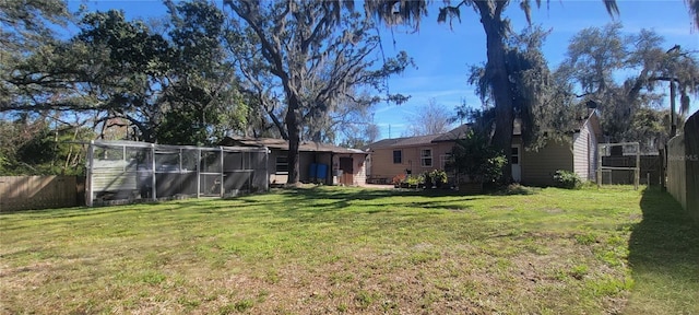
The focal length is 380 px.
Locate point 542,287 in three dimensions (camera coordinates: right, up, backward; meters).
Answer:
(1.83, -1.23, -3.62)

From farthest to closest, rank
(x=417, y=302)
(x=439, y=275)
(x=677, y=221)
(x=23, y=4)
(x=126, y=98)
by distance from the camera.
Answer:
(x=126, y=98)
(x=23, y=4)
(x=677, y=221)
(x=439, y=275)
(x=417, y=302)

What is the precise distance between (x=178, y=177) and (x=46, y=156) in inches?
509

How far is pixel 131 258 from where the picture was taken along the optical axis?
5004 mm

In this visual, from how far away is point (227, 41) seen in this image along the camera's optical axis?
57.4 ft

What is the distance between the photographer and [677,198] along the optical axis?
9.55m

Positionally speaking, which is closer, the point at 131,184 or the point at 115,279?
the point at 115,279

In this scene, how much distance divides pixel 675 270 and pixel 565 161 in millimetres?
14668

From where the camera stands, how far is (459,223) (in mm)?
7109

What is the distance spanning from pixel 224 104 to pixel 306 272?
14.3m

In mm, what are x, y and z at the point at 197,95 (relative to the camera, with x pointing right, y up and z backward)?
(-6701, 2714, -16750)

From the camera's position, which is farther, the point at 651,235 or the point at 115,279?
the point at 651,235

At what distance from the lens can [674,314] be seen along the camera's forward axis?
2.98m

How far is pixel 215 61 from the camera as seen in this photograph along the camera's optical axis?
54.7ft

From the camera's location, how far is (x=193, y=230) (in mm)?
7062

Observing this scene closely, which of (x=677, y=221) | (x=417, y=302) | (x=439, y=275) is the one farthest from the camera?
(x=677, y=221)

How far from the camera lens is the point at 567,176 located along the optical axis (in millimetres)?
15758

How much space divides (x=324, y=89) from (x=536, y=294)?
16939mm

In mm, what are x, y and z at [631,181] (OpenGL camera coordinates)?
(13206, -1098, -17812)

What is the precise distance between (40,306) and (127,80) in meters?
14.5

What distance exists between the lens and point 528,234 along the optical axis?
584cm

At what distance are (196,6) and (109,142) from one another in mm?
7571

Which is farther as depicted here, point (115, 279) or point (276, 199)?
point (276, 199)
